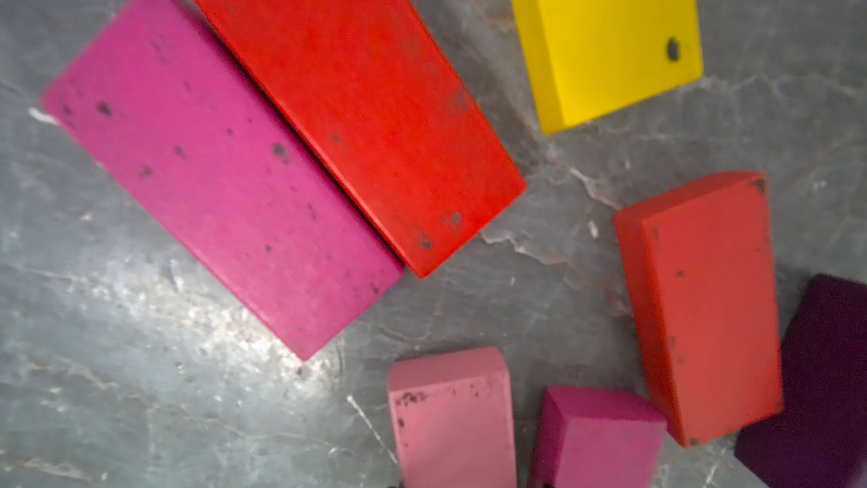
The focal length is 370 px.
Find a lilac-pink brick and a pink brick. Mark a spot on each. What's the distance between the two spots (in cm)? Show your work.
Lilac-pink brick: pixel (601, 431), depth: about 9.3 cm
Pink brick: pixel (155, 100), depth: about 6.3 cm
Difference in the image plane: about 10.8 cm
Depth difference = 9.3 - 6.3 = 3.0 cm
Distance = sqrt(difference in the image plane^2 + depth difference^2) = sqrt(10.8^2 + 3.0^2) = 11.2 cm
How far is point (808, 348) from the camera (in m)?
0.103
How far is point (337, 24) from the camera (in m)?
0.063
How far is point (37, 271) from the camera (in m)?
0.081
